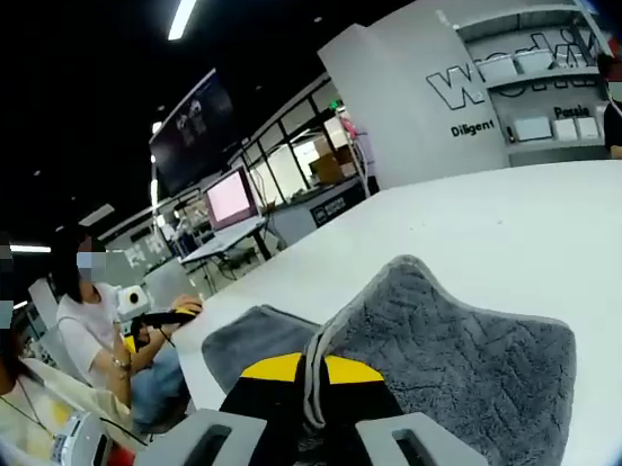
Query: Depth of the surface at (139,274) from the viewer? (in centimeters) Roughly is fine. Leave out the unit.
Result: 456
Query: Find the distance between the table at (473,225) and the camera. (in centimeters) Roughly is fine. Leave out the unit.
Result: 44
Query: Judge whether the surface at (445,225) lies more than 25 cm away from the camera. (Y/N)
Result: Y
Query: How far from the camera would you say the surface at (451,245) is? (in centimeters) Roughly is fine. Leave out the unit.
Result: 41
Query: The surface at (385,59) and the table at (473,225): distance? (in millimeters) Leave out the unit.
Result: 2653
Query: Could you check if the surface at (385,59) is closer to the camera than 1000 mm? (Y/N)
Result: N
